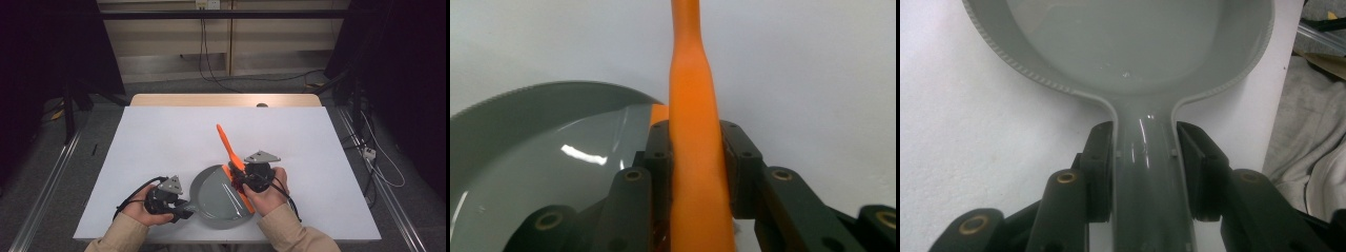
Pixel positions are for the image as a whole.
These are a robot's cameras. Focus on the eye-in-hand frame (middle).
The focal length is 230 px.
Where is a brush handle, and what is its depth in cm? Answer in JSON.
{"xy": [692, 130], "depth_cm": 9.3}
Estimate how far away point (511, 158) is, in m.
0.15
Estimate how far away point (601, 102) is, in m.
0.18
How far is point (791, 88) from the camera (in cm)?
19.5
